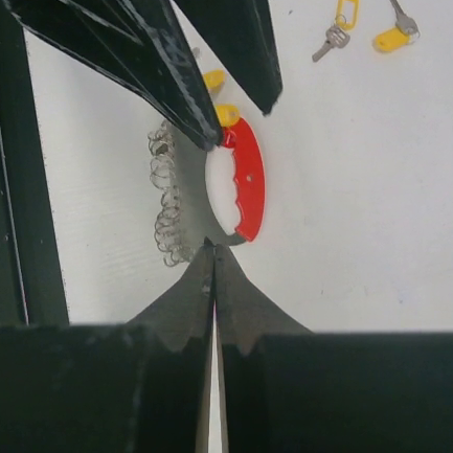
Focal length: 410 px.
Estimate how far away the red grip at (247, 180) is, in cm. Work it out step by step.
Actual size ≈ 11.4 cm
Opposite edges: (239, 121), (255, 238)
Size in pixels = √((255 - 239)² + (238 - 121)²) = 118 px
Depth = focal length × actual size / size in pixels = 410 × 11.4 / 118 = 39.6 cm
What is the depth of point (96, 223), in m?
0.364
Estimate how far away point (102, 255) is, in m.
0.359
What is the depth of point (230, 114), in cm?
38.7
